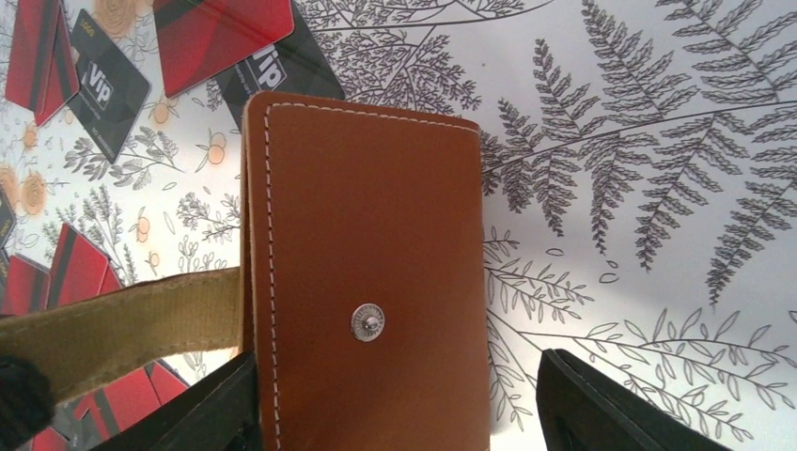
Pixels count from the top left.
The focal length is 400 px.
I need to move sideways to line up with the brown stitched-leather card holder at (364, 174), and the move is 11 millimetres to the left.
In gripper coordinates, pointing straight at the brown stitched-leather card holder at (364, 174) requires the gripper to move up.
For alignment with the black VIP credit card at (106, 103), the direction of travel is left.
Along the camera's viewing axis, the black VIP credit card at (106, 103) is 228 millimetres out.
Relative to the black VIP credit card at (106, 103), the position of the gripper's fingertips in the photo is lower.
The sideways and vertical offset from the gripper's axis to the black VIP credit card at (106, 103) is 174 millimetres to the left and 38 millimetres up.
